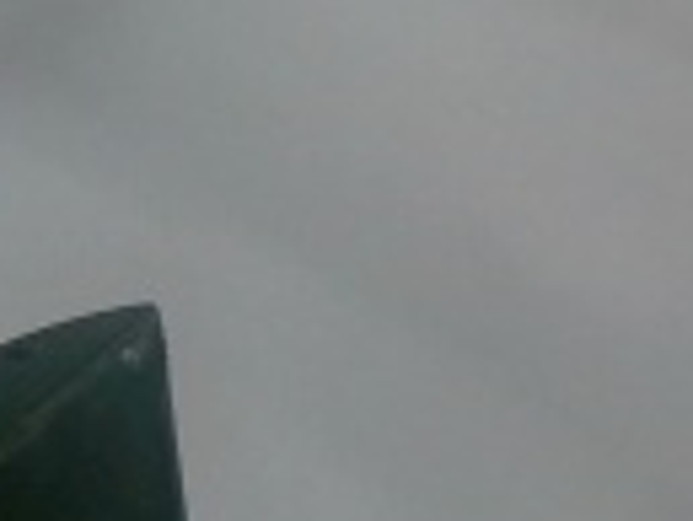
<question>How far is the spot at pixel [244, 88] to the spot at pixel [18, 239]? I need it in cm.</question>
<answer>4.7 centimeters</answer>
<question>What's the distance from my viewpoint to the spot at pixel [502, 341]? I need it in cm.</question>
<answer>19.0 centimeters</answer>
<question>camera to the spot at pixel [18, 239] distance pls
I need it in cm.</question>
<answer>22.4 centimeters</answer>
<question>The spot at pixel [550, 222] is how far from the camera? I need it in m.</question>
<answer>0.198 meters</answer>
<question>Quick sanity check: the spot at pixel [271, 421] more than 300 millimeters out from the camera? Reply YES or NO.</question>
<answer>NO</answer>
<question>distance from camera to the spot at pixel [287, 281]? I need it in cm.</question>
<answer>20.5 centimeters</answer>
